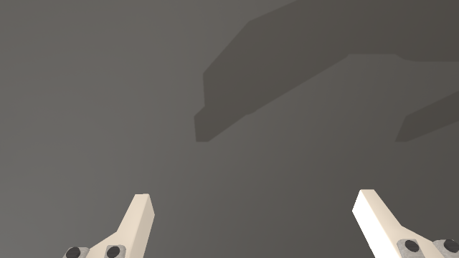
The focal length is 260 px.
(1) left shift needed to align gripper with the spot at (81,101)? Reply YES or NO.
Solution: YES
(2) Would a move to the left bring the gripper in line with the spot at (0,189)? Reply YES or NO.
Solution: YES
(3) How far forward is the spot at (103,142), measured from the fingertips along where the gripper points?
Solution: 3.4 centimeters
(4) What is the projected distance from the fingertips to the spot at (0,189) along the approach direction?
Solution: 3.4 centimeters
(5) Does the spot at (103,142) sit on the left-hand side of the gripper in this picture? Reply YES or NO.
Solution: YES
